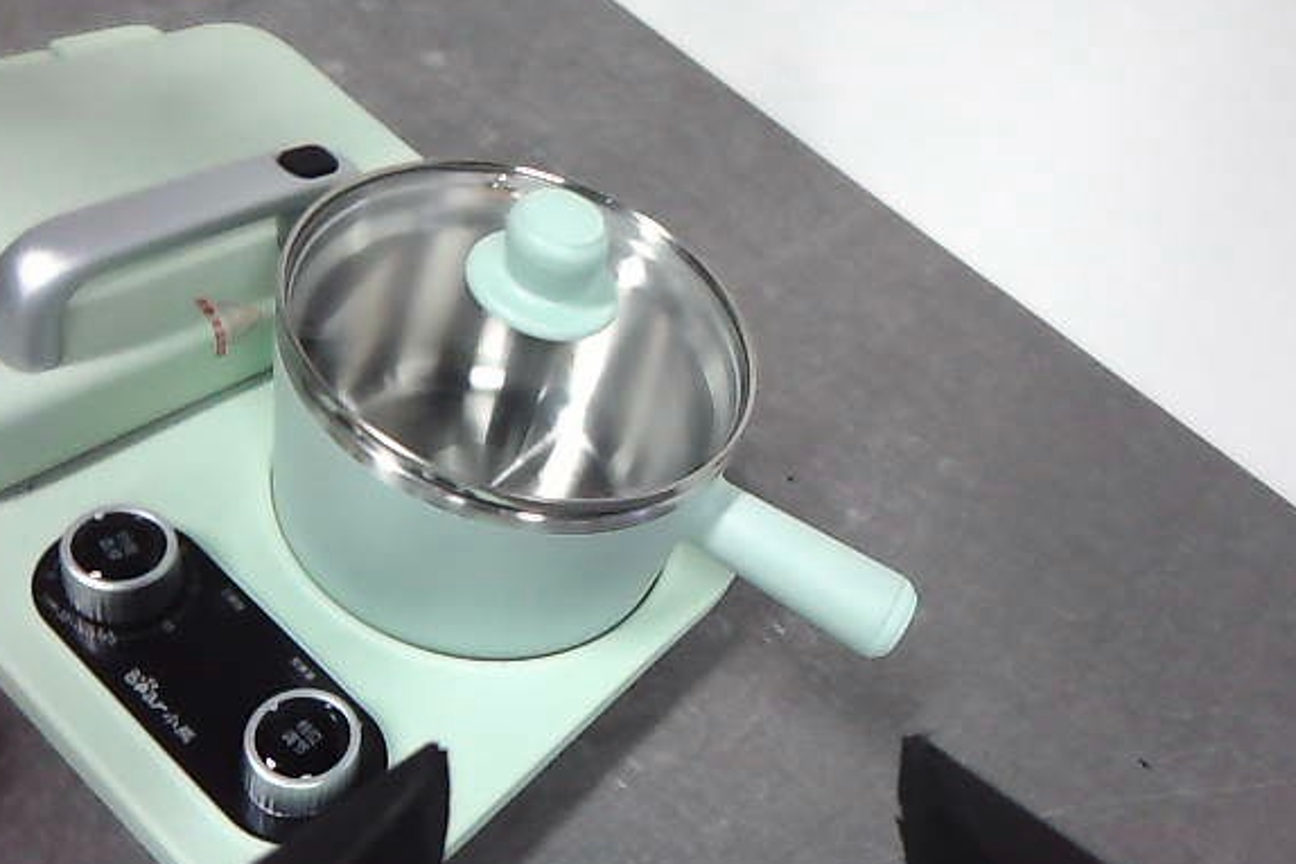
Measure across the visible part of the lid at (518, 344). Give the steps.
True span ~ 15.4 cm
Endpoints: (280, 297), (752, 391)
Span in pixels = sqrt((752 - 280)**2 + (391 - 297)**2) = 481 px
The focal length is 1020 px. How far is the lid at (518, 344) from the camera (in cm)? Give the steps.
Depth = focal length * true span / span in pixels = 1020 * 15.4 / 481 = 32.7 cm
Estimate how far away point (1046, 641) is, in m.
0.539
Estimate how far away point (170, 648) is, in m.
0.322
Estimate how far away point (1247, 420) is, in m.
0.686
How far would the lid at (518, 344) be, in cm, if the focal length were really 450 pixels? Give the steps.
Depth = focal length * true span / span in pixels = 450 * 15.4 / 481 = 14.4 cm
